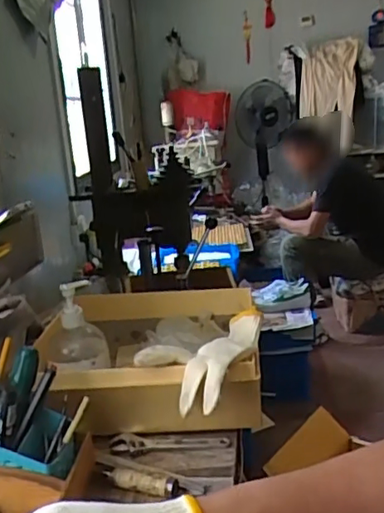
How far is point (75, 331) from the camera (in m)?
0.736
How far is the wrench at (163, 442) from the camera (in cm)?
68.5
